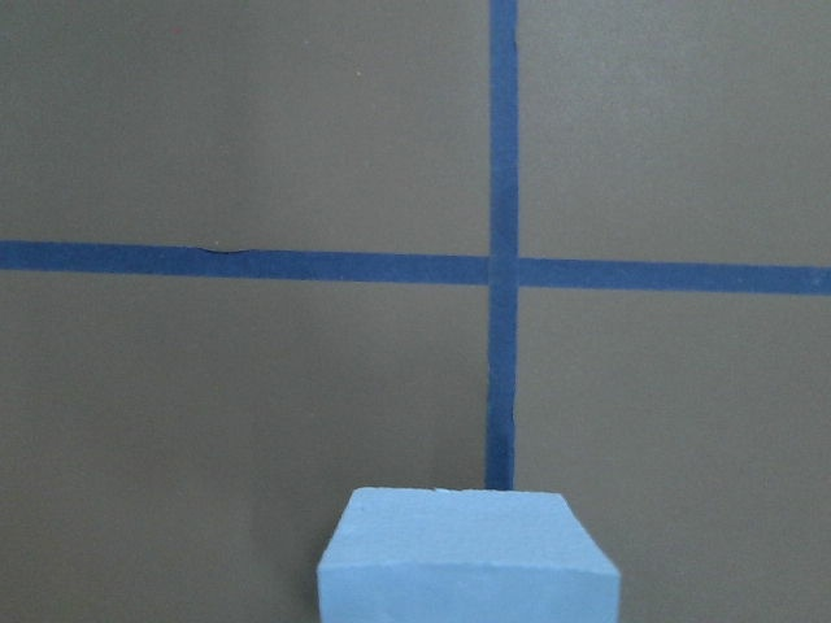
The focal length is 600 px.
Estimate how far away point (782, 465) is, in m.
0.20
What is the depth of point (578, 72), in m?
0.21
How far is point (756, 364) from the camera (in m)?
0.21
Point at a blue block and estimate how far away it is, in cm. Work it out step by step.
Position in the image: (413, 554)
Edge pixels: (323, 555), (604, 555)
Size in the image = 604 − 323 = 281 px
Physical size ≈ 5.8 cm
Distance = focal length × physical size / size in the image = 600 × 5.8 / 281 = 12.4 cm
